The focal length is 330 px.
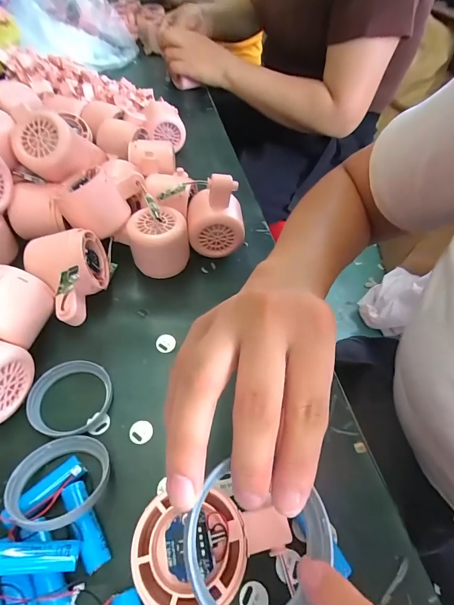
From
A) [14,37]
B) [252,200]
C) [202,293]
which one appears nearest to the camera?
[202,293]

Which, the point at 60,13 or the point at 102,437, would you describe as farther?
the point at 60,13

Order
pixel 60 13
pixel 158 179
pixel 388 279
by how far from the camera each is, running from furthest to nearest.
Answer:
pixel 388 279 → pixel 60 13 → pixel 158 179

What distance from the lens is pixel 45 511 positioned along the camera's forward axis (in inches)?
7.89

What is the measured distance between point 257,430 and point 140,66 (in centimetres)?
82.9

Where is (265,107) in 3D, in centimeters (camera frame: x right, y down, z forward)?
(7.1, -36.0, 60.7)

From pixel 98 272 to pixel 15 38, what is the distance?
586 mm

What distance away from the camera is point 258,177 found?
68.9 centimetres

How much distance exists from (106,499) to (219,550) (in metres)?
0.091

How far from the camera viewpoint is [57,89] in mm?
521

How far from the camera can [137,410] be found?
0.257 meters

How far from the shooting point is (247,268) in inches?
14.19

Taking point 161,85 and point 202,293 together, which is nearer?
point 202,293

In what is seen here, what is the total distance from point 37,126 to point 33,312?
7.38 inches

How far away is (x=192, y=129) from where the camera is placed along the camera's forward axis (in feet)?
1.653

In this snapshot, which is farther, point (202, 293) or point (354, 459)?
point (202, 293)

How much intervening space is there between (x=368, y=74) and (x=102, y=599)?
716 millimetres

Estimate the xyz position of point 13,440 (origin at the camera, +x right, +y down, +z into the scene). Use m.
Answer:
(-0.166, 0.107, 0.255)

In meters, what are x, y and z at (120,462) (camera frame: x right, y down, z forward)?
(-0.075, 0.113, 0.232)

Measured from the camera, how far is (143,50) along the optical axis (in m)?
0.809

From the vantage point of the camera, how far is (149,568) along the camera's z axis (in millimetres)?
157

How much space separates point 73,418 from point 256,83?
0.593 m

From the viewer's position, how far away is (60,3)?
0.697 meters
